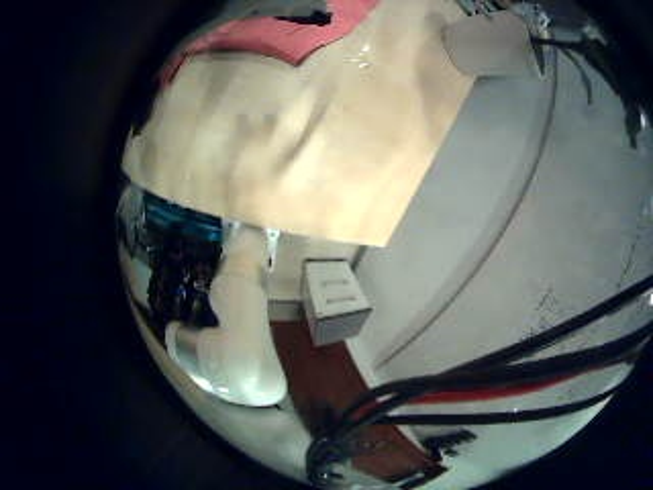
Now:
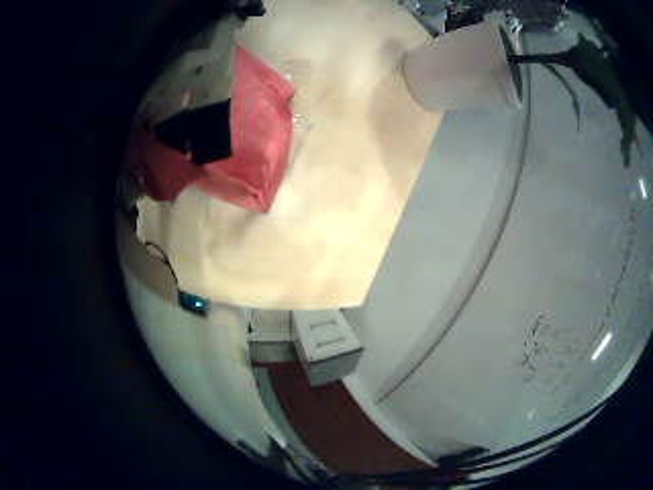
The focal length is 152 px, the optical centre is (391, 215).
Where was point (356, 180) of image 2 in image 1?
[398, 117]
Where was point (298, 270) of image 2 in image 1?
[335, 193]
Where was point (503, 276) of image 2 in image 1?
[517, 245]
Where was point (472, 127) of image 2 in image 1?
[499, 103]
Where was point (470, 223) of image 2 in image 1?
[490, 191]
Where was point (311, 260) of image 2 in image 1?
[348, 184]
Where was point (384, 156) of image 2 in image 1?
[423, 102]
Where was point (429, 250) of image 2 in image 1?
[448, 214]
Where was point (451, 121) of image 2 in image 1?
[482, 91]
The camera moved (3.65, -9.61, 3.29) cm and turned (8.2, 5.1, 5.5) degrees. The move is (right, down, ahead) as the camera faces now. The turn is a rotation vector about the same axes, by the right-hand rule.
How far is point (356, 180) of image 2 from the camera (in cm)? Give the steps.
Match in image 1: (398, 117)
Lens distortion: too large to triangulate
Estimated depth ≈ 27.7 cm
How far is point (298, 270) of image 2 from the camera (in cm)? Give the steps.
Match in image 1: (335, 193)
Lens distortion: too large to triangulate
Estimated depth ≈ 25.5 cm
